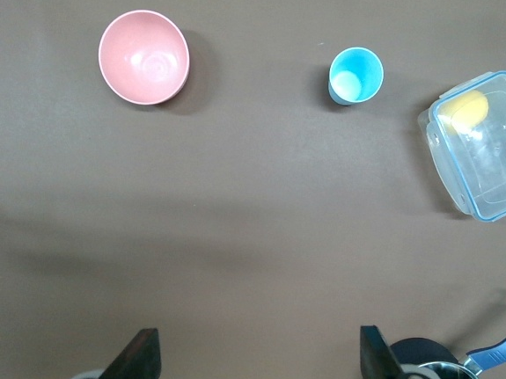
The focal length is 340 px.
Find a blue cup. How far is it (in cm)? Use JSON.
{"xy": [356, 69], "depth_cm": 53.7}
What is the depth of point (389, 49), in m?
0.551
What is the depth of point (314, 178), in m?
0.575
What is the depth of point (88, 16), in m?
0.542
